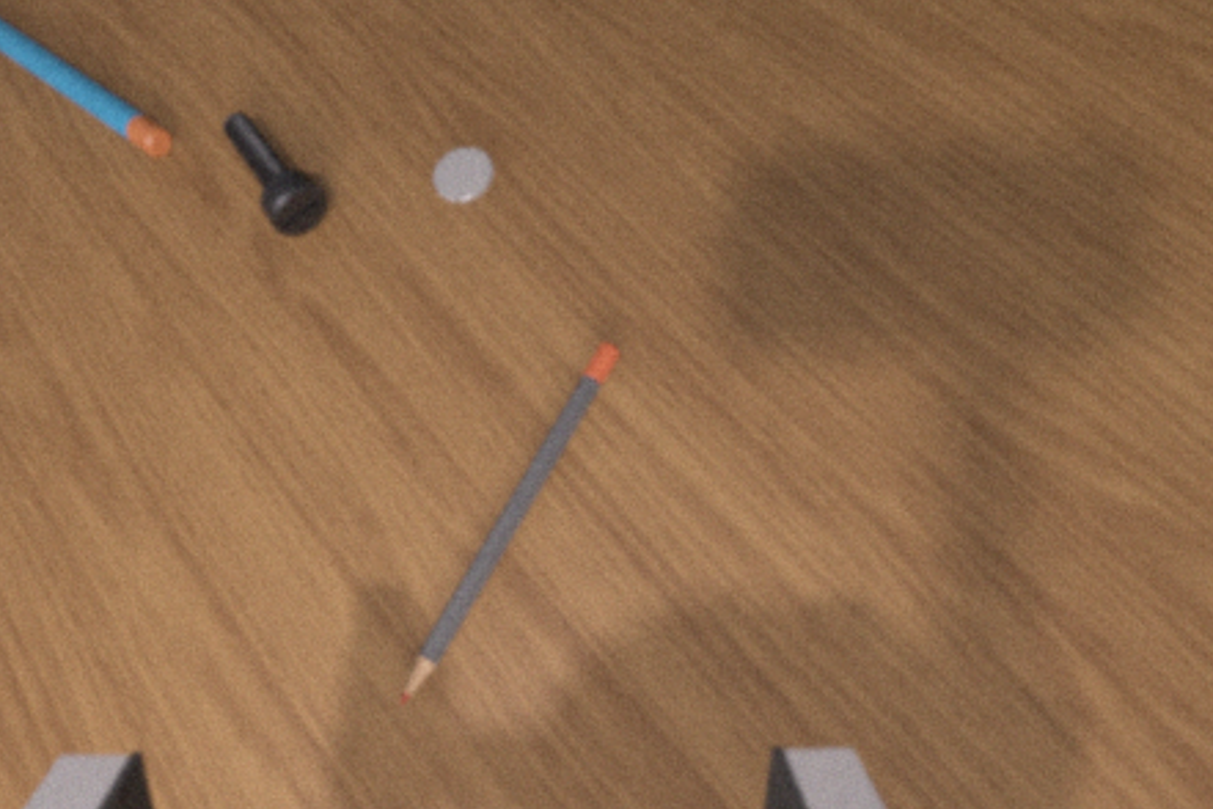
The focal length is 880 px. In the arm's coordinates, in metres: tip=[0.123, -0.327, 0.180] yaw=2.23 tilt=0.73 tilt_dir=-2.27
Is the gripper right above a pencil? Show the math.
Pencil: at (512, 515)
Spot straight below the gripper: (554, 781)
Error right in the picture ≈ -0.010 m
Error up in the picture ≈ 0.079 m
Picture right, in the arm's axes = (cos(yaw), sin(yaw)) = (cos(2.23), sin(2.23)) = (-0.612, 0.790)
Picture up, in the arm's axes = (-sin(yaw), cos(yaw)) = (-0.790, -0.612)
Move = error right × picture right + error up × picture up = -0.010 × (-0.612, 0.790) + 0.079 × (-0.790, -0.612) = (-0.056, -0.056) m
Target = tip + move = (0.123, -0.327) + (-0.056, -0.056) = (0.067, -0.383) m
Distance to move = √((-0.056)² + (-0.056)²) = 0.079 m
Lined up (within 0.02 m)? 0.079 ≥ 0.02, so no
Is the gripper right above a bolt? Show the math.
Bolt: at (284, 188)
Spot straight below the gripper: (554, 781)
Error right in the picture ≈ -0.088 m
Error up in the picture ≈ 0.198 m
Picture right, in the arm's axes = (cos(yaw), sin(yaw)) = (cos(2.23), sin(2.23)) = (-0.612, 0.790)
Picture up, in the arm's axes = (-sin(yaw), cos(yaw)) = (-0.790, -0.612)
Move = error right × picture right + error up × picture up = -0.088 × (-0.612, 0.790) + 0.198 × (-0.790, -0.612) = (-0.103, -0.191) m
Target = tip + move = (0.123, -0.327) + (-0.103, -0.191) = (0.020, -0.518) m
Distance to move = √((-0.103)² + (-0.191)²) = 0.217 m
Lined up (within 0.02 m)? 0.217 ≥ 0.02, so no
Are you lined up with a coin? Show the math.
Coin: at (463, 174)
Spot straight below the gripper: (554, 781)
Error right in the picture ≈ -0.028 m
Error up in the picture ≈ 0.210 m
Picture right, in the arm's axes = (cos(yaw), sin(yaw)) = (cos(2.23), sin(2.23)) = (-0.612, 0.790)
Picture up, in the arm's axes = (-sin(yaw), cos(yaw)) = (-0.790, -0.612)
Move = error right × picture right + error up × picture up = -0.028 × (-0.612, 0.790) + 0.210 × (-0.790, -0.612) = (-0.149, -0.151) m
Target = tip + move = (0.123, -0.327) + (-0.149, -0.151) = (-0.026, -0.478) m
Distance to move = √((-0.149)² + (-0.151)²) = 0.212 m
Lined up (within 0.02 m)? 0.212 ≥ 0.02, so no
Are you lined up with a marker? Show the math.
Marker: at (70, 81)
Spot straight below the gripper: (554, 781)
Error right in the picture ≈ -0.193 m
Error up in the picture ≈ 0.273 m
Picture right, in the arm's axes = (cos(yaw), sin(yaw)) = (cos(2.23), sin(2.23)) = (-0.612, 0.790)
Picture up, in the arm's axes = (-sin(yaw), cos(yaw)) = (-0.790, -0.612)
Move = error right × picture right + error up × picture up = -0.193 × (-0.612, 0.790) + 0.273 × (-0.790, -0.612) = (-0.098, -0.320) m
Target = tip + move = (0.123, -0.327) + (-0.098, -0.320) = (0.025, -0.647) m
Distance to move = √((-0.098)² + (-0.320)²) = 0.335 m
Lined up (within 0.02 m)? 0.335 ≥ 0.02, so no
